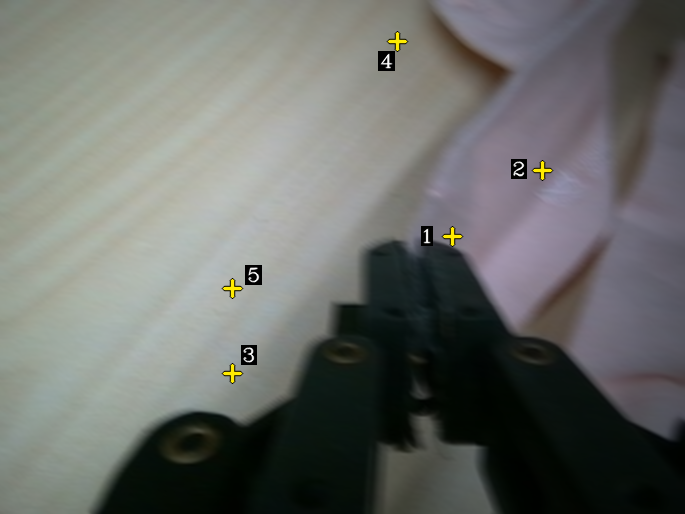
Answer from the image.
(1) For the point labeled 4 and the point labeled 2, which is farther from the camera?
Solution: point labeled 4
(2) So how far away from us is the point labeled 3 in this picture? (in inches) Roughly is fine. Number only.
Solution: 5
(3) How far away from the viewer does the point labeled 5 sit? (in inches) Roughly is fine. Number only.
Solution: 5
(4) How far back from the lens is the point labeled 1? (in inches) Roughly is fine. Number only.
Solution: 4
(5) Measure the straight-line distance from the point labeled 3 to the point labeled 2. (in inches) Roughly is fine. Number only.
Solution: 4
